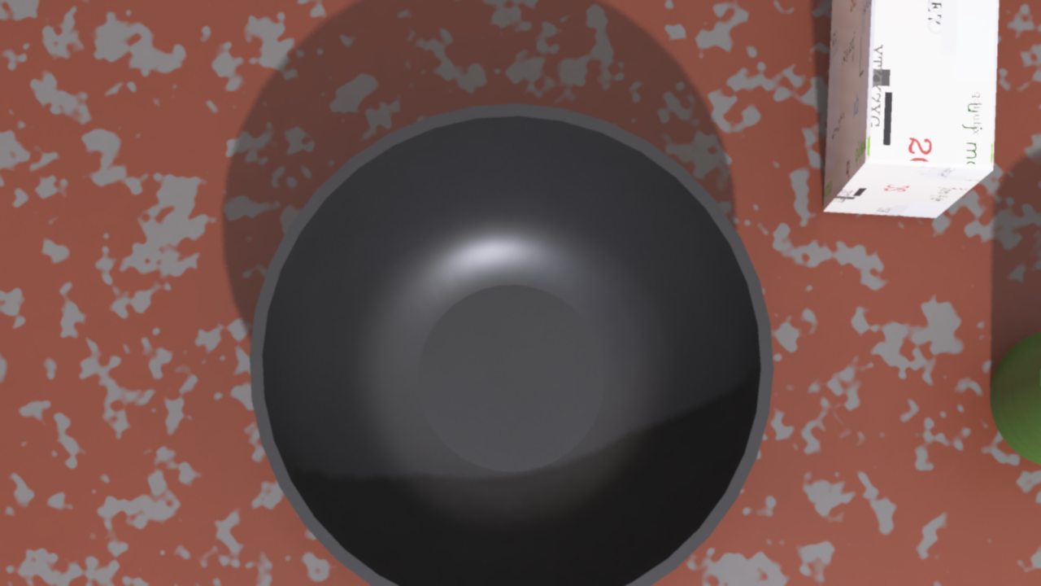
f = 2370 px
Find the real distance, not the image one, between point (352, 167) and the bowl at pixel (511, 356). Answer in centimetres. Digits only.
7
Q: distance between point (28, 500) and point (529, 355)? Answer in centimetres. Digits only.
13
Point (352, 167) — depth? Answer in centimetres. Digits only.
56
